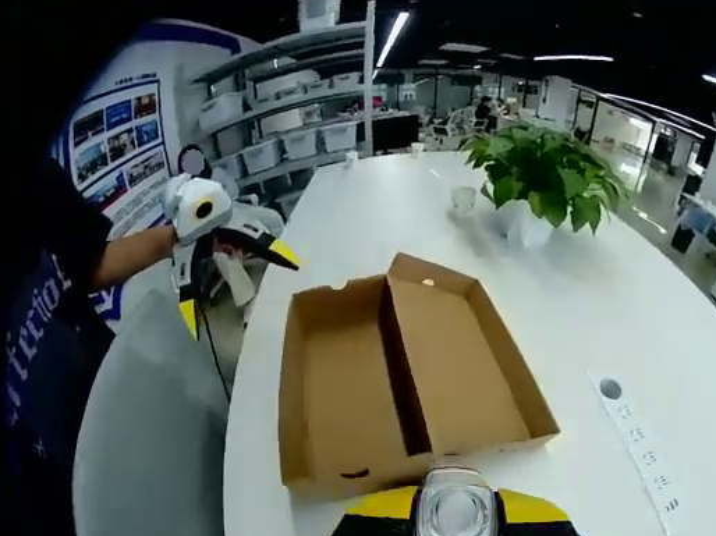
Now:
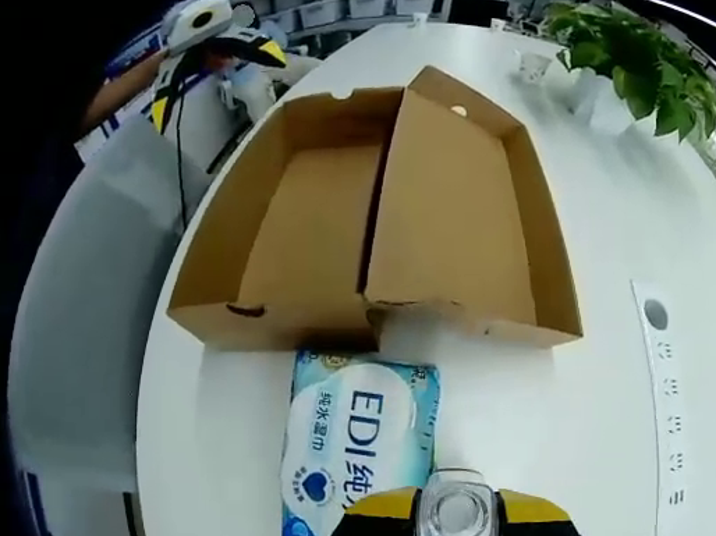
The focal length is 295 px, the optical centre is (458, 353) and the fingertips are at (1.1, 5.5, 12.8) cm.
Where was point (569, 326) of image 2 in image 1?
[550, 429]
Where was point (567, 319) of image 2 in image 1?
[548, 424]
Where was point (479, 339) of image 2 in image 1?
[497, 454]
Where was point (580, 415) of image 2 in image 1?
[576, 480]
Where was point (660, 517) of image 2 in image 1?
[664, 521]
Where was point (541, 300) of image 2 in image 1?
[527, 417]
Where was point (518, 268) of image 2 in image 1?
[506, 399]
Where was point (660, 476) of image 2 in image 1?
[652, 496]
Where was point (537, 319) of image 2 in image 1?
[529, 433]
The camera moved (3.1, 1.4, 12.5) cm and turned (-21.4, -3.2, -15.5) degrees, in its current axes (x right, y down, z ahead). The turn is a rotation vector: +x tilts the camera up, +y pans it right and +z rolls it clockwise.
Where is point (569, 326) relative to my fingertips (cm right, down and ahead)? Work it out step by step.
In image 1: (550, 429)
Lens distortion: too large to triangulate
Depth by eye ≈ 22.3 cm
Right of the camera ≈ 8.8 cm
Down from the camera ≈ -2.1 cm
From the fingertips = (right, down, depth) - fingertips = (8.8, -2.1, 22.3) - (1.1, 5.5, 12.8) = (7.7, -7.6, 9.5) cm
Is that point where the fingertips would close? no
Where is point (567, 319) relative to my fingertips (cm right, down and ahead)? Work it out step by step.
In image 1: (548, 424)
Lens distortion: too large to triangulate
Depth by eye ≈ 22.6 cm
Right of the camera ≈ 8.8 cm
Down from the camera ≈ -2.7 cm
From the fingertips = (right, down, depth) - fingertips = (8.8, -2.7, 22.6) - (1.1, 5.5, 12.8) = (7.7, -8.2, 9.8) cm
Is that point where the fingertips would close? no
